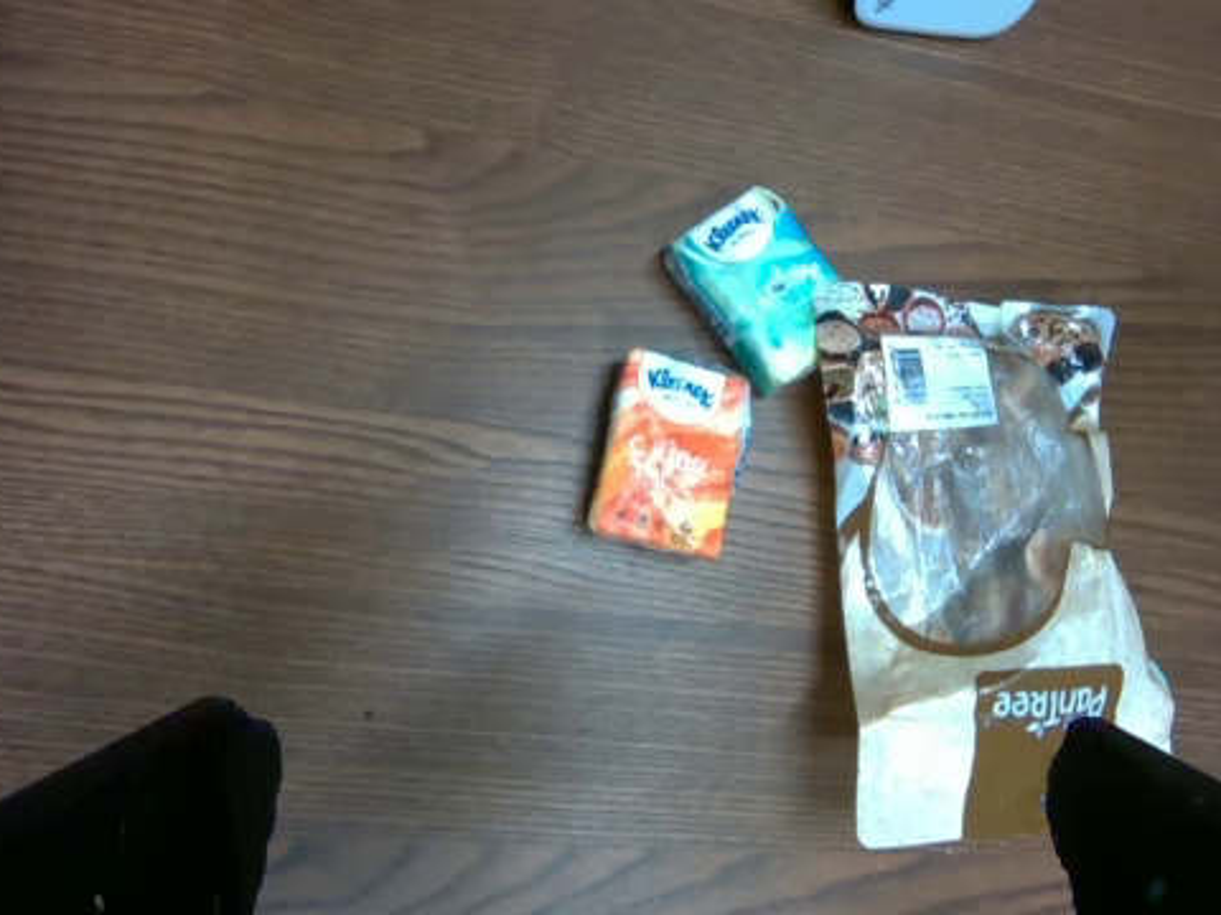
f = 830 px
length (the orange packet @ <680, 428>):
2.8 in
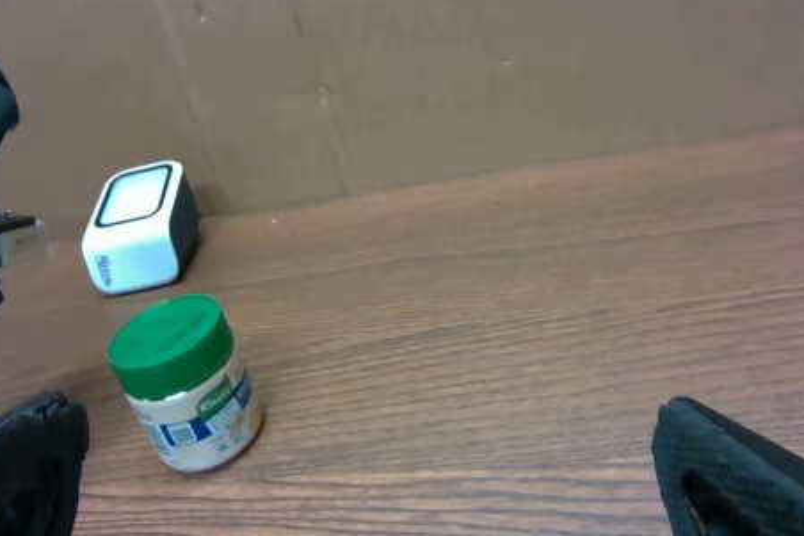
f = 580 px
length (the green-lidded jar @ <175, 357>):
4.0 in
